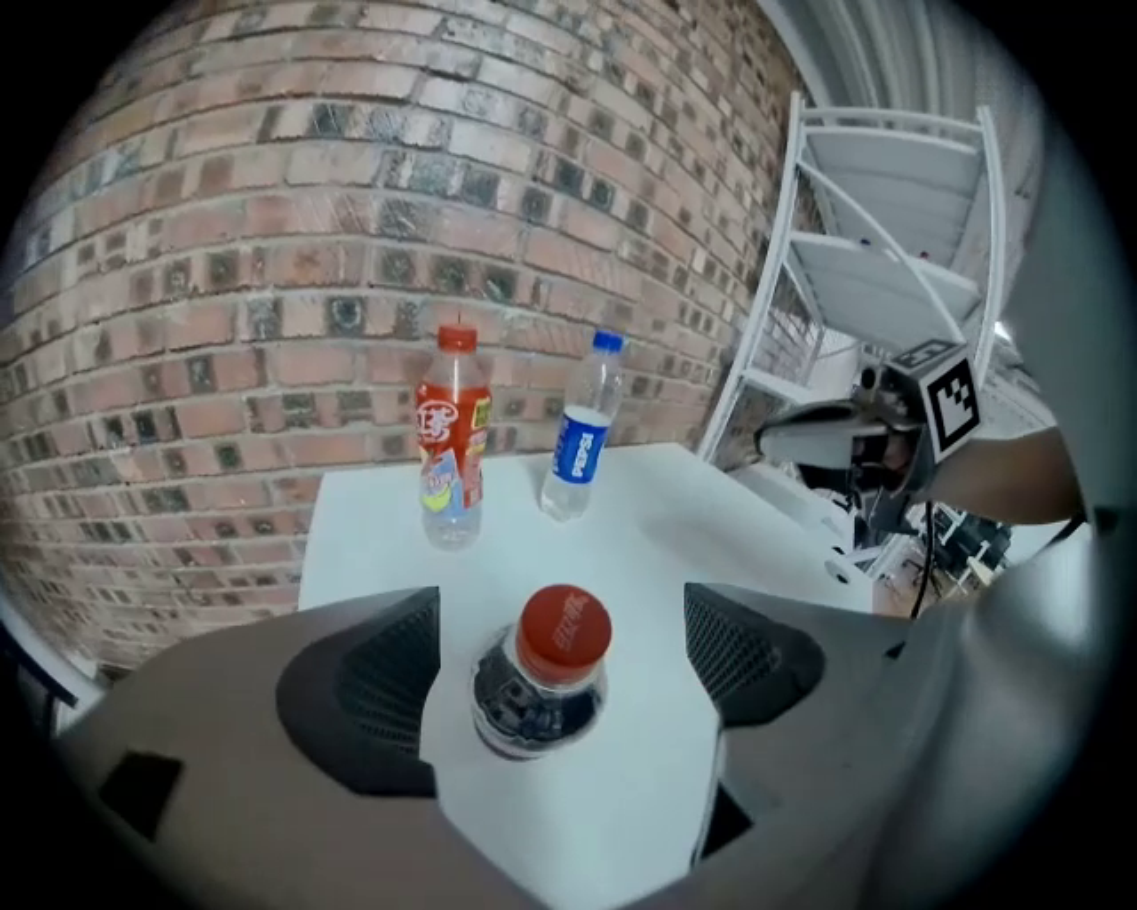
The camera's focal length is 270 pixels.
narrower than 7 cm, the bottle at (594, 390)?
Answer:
Yes
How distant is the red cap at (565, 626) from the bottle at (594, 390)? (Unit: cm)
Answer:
That's roughly 24.8 cm.
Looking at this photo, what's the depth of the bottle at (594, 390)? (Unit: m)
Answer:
Roughly 0.289 m from the viewpoint.
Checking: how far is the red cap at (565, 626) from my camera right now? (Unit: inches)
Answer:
2.9 in, roughly.
